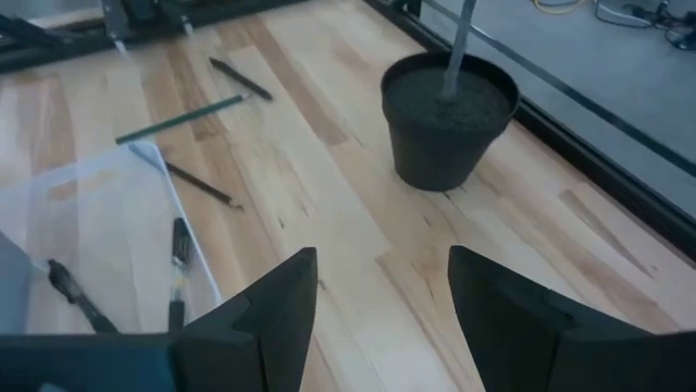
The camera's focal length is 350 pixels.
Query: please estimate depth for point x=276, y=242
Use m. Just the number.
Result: 0.332
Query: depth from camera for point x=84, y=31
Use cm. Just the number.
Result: 56.5
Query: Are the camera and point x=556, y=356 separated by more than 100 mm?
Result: no
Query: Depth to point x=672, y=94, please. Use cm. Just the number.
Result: 184.1
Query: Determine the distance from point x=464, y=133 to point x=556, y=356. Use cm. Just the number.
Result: 24.3
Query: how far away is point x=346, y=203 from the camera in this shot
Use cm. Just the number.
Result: 35.9
